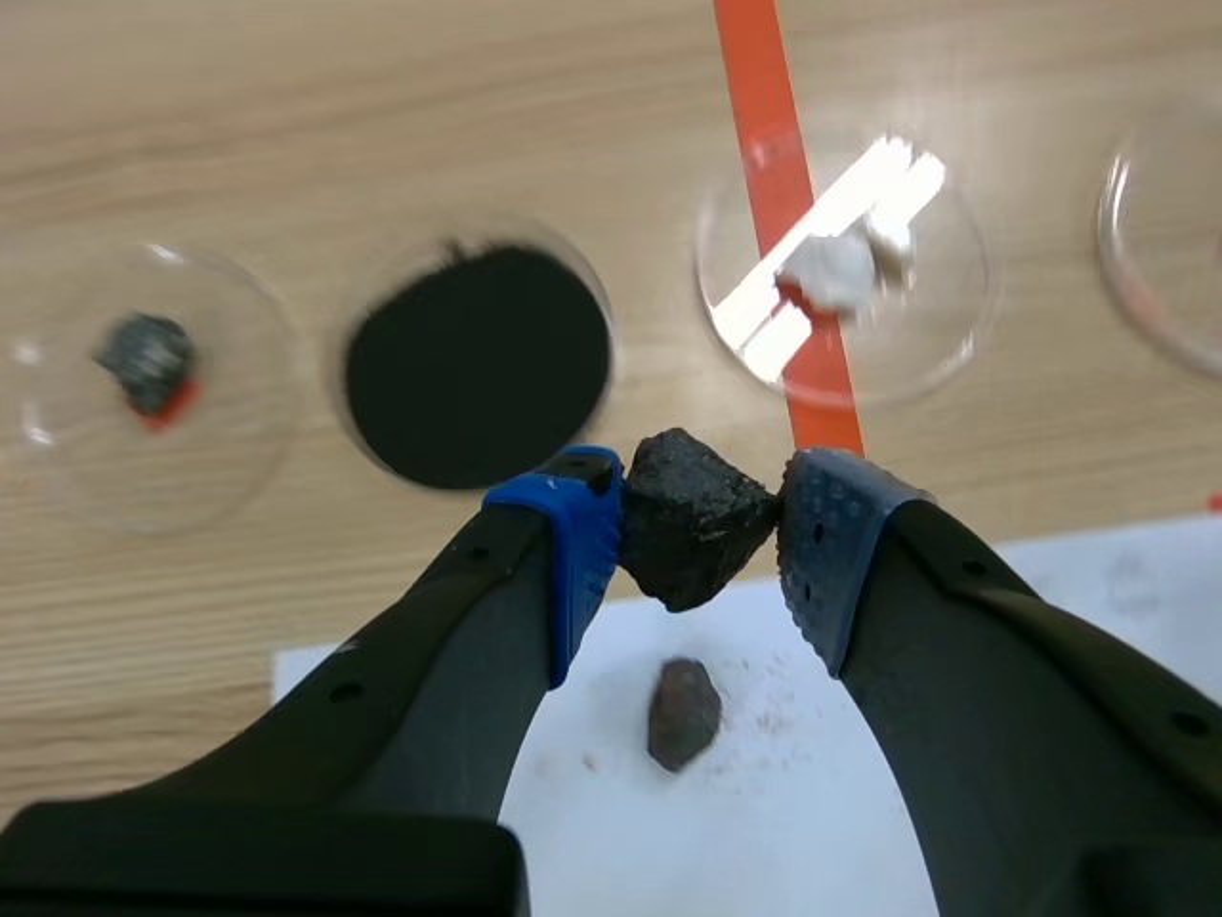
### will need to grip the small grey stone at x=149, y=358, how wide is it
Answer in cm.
My estimate is 2.4 cm.

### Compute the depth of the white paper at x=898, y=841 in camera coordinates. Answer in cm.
20.6 cm from the camera.

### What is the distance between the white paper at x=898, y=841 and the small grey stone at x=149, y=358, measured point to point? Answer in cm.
My estimate is 25.4 cm.

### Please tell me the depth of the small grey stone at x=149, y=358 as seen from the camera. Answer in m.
The camera is 0.218 m from the small grey stone at x=149, y=358.

